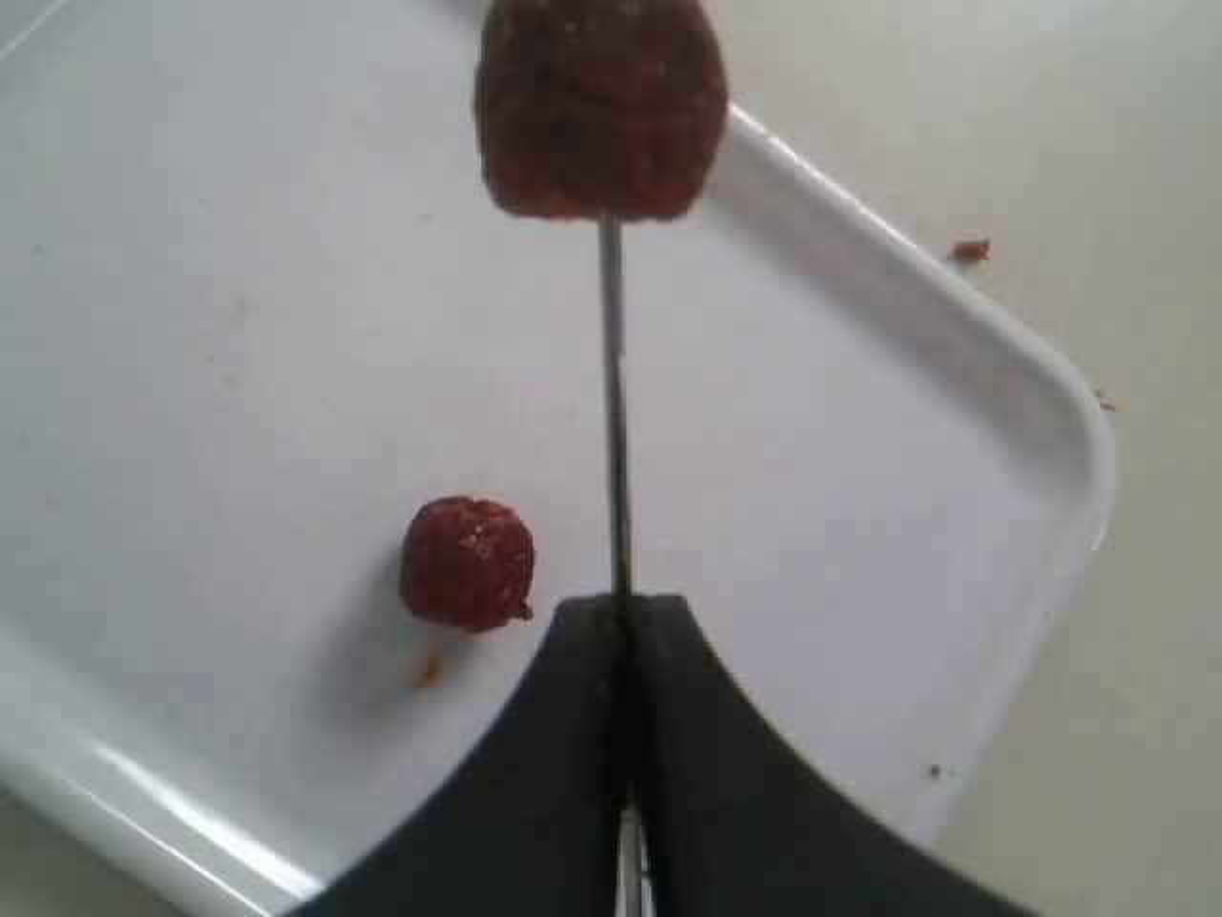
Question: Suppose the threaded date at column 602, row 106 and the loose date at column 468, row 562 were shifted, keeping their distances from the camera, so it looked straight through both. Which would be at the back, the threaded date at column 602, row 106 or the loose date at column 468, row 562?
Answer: The loose date

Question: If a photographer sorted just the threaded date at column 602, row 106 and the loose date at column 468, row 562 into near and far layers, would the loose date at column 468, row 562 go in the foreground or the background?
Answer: The background

